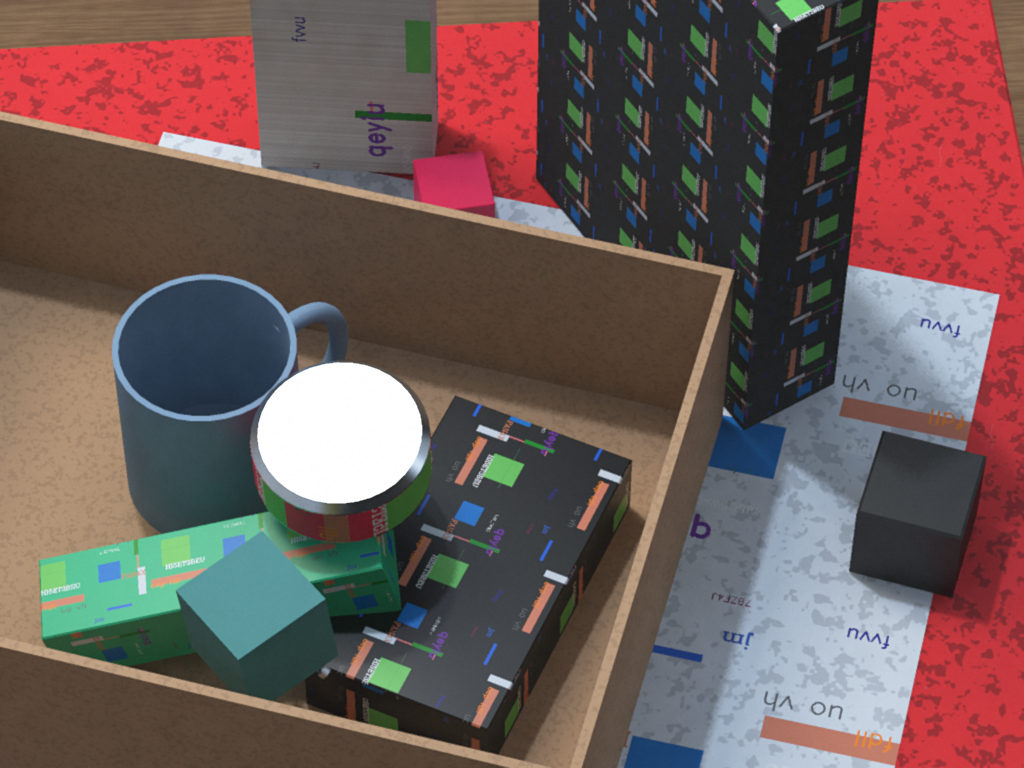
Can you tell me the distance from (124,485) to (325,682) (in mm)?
172

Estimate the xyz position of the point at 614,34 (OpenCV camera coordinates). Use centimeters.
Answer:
(5.0, -17.0, 194.5)

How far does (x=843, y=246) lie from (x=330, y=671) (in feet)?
1.070

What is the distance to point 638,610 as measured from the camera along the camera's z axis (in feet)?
6.068

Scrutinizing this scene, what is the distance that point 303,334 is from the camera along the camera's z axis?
2.057 metres

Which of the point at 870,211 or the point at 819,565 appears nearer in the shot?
the point at 819,565

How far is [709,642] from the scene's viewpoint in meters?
1.948

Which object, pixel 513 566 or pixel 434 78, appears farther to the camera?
pixel 434 78

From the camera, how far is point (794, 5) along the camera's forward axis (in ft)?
5.877

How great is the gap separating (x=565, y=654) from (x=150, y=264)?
30.7 cm

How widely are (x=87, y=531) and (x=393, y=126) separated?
0.279 metres

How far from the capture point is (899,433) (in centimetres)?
202.5

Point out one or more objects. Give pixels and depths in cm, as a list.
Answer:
- mug (203, 372): 200.4 cm
- can (341, 451): 187.1 cm

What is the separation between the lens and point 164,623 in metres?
1.895

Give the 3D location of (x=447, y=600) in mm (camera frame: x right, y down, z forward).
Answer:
(-31, 104, 1910)

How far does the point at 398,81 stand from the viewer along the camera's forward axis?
81.31 inches

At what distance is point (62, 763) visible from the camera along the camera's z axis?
6.143ft

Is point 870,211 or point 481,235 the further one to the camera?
point 870,211
